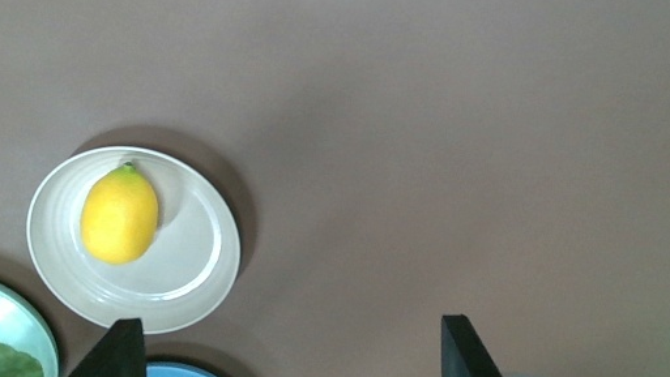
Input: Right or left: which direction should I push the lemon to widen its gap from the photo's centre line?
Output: left
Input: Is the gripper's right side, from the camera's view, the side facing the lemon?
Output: no
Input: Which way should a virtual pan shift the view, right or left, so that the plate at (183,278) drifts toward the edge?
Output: right
